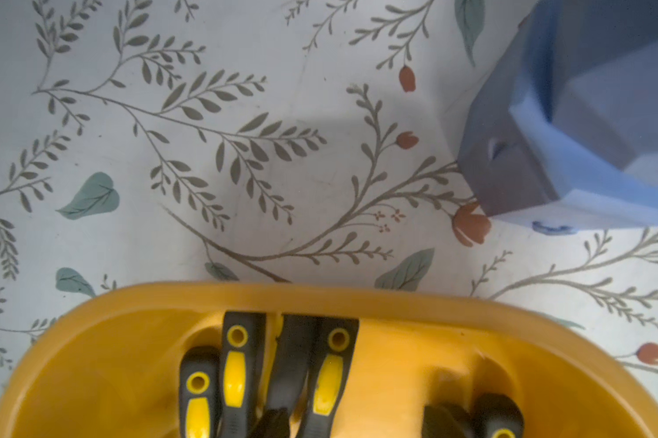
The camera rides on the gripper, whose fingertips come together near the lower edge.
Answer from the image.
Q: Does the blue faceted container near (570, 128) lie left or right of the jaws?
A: Right.
